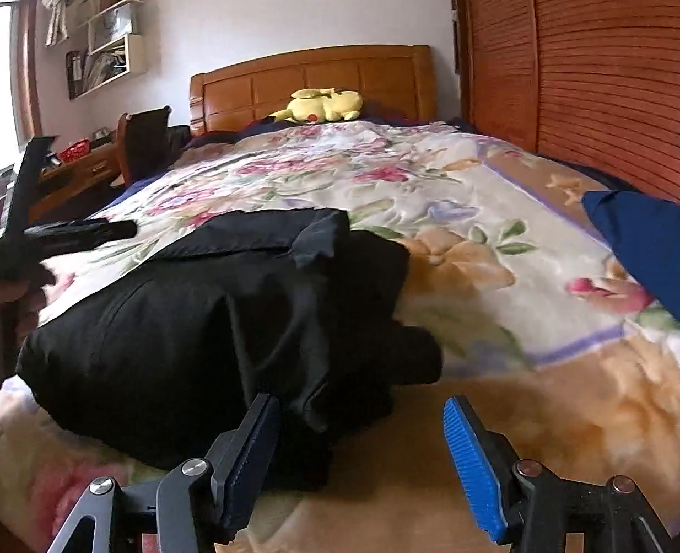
Q: How far is the yellow plush toy near <323, 105> from where the picture was taken? Reply in plain English.
A: The yellow plush toy near <323, 105> sits about 1519 millimeters away.
Q: Is the camera more than 800 millimeters away from the wooden headboard near <309, 77>?
A: yes
Q: Range to the black garment near <232, 320>? Reply in plain English.
A: The black garment near <232, 320> sits about 131 millimeters away.
Q: Depth of the floral blanket near <475, 248> from the viewer? Reply in plain English.
A: The camera is 303 millimeters from the floral blanket near <475, 248>.
Q: Determine the distance from the yellow plush toy near <323, 105> to the black garment near <232, 320>. Reply in plain English.
A: They're about 1635 millimeters apart.
